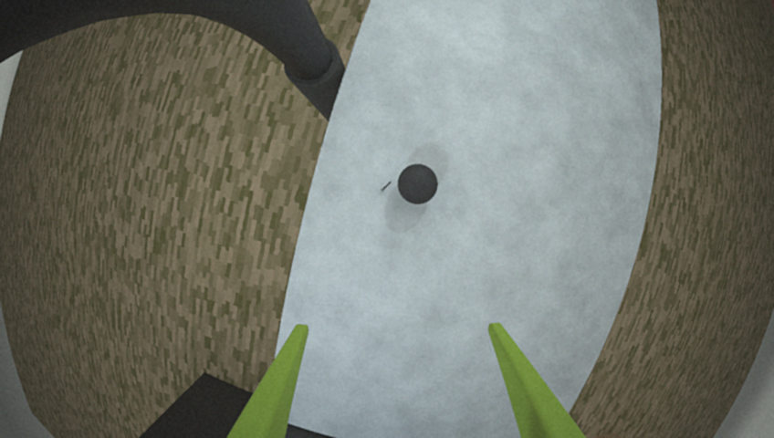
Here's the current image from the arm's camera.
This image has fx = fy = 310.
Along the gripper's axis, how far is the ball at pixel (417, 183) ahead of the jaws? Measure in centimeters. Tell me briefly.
Approximately 27.7 centimeters.
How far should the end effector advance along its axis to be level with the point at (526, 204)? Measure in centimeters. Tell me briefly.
Still 31.9 centimeters.
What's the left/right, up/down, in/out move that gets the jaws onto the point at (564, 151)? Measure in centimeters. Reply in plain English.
Estimate: 28.8 centimeters to the right, 4.6 centimeters up and 34.2 centimeters forward.
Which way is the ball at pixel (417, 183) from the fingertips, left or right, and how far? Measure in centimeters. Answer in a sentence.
I'd say 3.5 centimeters to the right.
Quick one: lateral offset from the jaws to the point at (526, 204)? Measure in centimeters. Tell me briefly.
Best guess: 21.5 centimeters to the right.
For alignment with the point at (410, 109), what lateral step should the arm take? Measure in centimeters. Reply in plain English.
3.1 centimeters to the right to line up with the point at (410, 109).
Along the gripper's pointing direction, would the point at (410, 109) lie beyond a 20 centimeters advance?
yes
